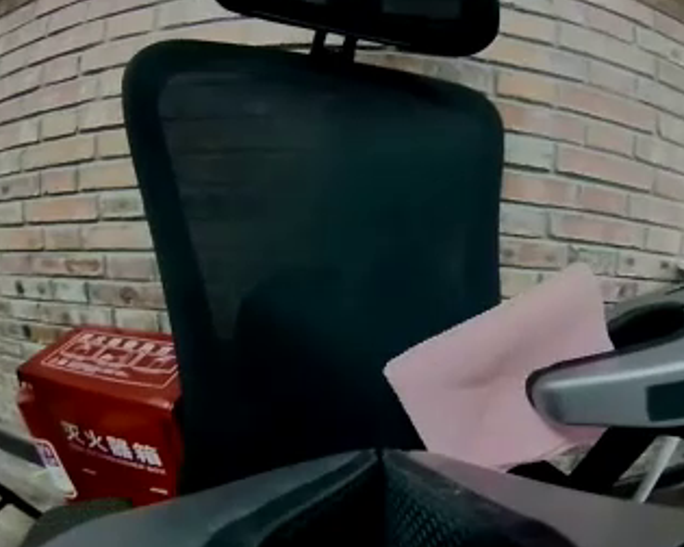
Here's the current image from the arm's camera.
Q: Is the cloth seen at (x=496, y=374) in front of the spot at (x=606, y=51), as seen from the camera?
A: yes
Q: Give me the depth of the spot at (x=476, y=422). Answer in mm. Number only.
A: 138
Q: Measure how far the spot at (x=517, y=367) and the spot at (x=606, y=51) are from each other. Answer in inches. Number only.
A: 28.2
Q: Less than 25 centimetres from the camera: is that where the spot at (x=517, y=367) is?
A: yes
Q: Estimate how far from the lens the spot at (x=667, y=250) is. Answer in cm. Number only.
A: 52.5
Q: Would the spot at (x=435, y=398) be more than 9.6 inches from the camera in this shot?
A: no
